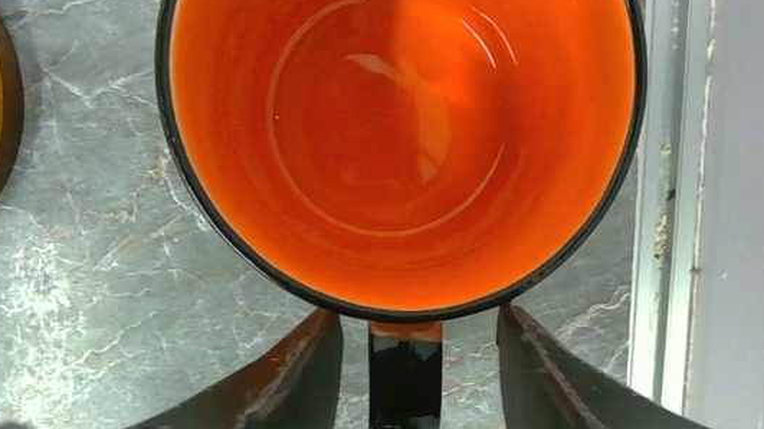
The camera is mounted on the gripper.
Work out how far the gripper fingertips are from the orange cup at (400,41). approximately 77 mm
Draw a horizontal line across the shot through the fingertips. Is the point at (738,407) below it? yes
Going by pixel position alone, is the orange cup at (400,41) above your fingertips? yes
